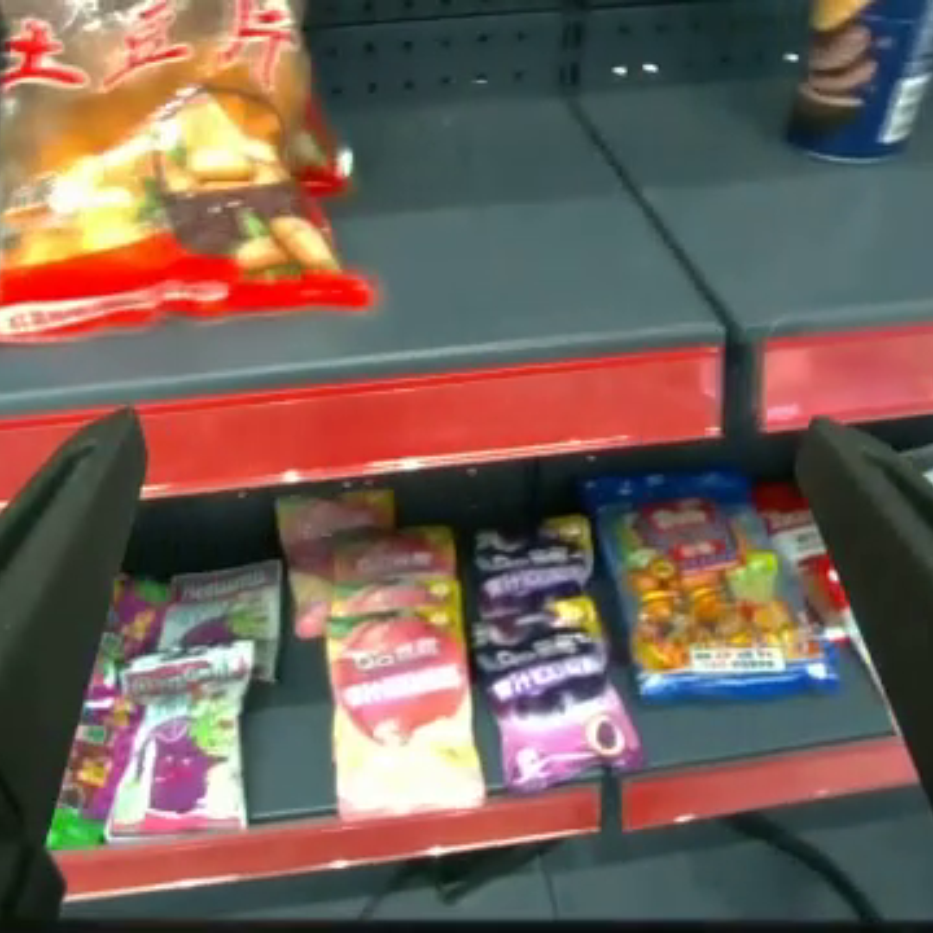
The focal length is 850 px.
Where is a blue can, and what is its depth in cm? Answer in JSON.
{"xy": [877, 37], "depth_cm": 43.9}
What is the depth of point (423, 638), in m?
0.710
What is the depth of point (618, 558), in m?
0.763
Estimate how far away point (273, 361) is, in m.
0.359
